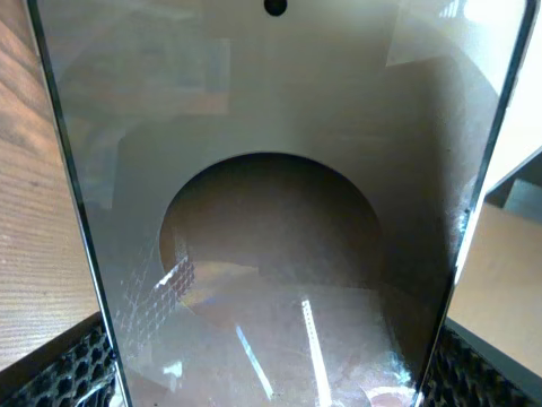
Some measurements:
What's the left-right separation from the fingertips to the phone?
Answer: Right: 2 mm
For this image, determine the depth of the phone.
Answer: 66 mm
